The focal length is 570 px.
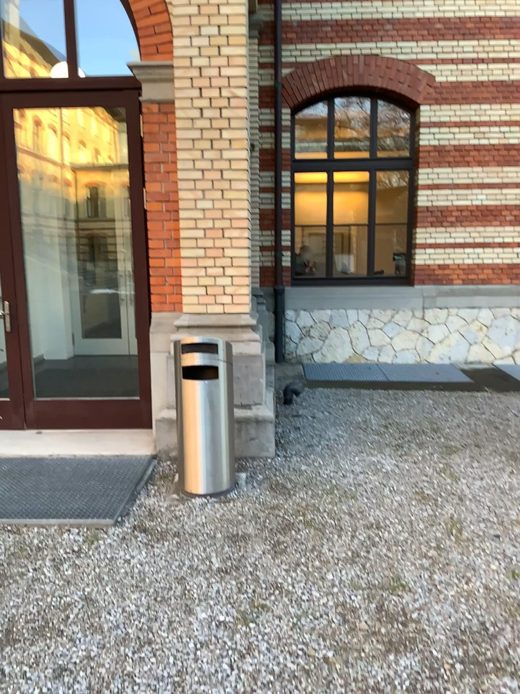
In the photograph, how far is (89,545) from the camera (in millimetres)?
3096

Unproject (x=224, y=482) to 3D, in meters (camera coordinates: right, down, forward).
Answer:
(-0.23, 0.95, 3.79)

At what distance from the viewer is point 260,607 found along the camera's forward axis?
2533 mm

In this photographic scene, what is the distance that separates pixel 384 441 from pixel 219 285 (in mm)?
1878

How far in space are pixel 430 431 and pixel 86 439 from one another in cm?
291

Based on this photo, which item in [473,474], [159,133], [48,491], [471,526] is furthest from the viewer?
[159,133]

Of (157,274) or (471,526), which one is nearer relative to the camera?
(471,526)

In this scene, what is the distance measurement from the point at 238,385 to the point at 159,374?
795 mm

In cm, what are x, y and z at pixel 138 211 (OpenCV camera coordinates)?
(-97, -103, 460)

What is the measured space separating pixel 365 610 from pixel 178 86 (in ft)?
11.8

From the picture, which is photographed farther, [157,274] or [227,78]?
[157,274]

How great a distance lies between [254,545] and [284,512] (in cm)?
43

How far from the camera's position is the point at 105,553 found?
9.89 ft

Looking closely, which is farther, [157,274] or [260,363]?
[157,274]

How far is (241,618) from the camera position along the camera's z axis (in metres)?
2.45

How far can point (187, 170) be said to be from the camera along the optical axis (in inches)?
166

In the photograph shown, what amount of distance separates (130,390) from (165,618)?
108 inches

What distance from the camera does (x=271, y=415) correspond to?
14.6 ft

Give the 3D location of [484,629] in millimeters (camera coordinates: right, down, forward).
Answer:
(956, 1224, 2424)

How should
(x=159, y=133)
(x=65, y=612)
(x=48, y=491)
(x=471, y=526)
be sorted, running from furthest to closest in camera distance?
1. (x=159, y=133)
2. (x=48, y=491)
3. (x=471, y=526)
4. (x=65, y=612)

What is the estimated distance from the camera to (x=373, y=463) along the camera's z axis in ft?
14.1

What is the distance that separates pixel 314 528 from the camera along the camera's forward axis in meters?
3.26

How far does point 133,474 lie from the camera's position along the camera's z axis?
13.0 ft
